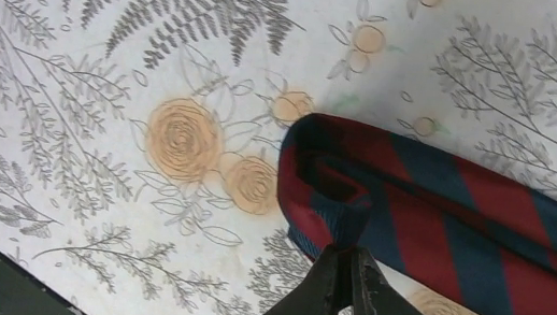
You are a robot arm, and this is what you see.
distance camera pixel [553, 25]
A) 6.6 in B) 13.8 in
A
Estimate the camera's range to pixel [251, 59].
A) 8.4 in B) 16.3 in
A
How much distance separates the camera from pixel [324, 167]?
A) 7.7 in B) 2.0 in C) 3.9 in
A
